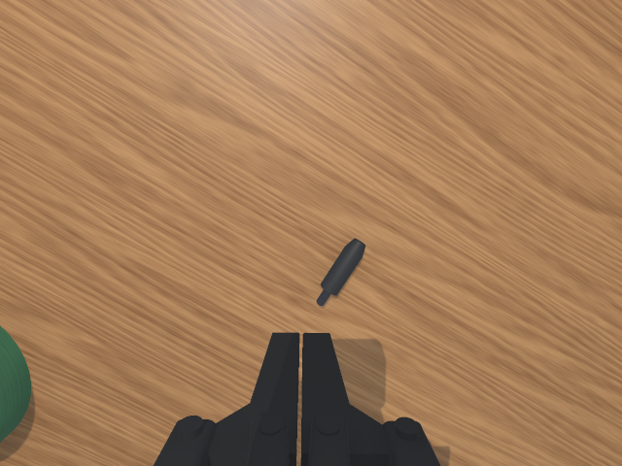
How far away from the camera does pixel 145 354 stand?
8.85 inches

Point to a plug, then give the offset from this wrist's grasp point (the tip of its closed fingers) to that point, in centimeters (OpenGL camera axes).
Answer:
(341, 270), offset (2.1, 1.5, -9.3)

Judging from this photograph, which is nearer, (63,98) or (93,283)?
(63,98)

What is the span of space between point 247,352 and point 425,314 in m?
0.12

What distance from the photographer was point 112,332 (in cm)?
22.2

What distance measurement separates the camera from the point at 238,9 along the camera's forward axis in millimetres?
187

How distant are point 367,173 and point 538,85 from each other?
4.23 inches

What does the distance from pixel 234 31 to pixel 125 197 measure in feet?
0.37

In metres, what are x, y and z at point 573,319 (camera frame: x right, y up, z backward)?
(0.170, -0.056, -0.225)

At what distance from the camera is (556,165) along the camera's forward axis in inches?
8.11

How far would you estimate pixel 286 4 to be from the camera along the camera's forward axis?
187mm

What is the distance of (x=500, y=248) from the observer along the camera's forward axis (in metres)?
0.21

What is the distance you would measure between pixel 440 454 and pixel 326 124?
236 mm

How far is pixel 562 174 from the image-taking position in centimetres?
20.7

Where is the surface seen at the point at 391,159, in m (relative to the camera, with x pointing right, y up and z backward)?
(0.047, 0.043, -0.204)

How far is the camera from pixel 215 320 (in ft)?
0.73
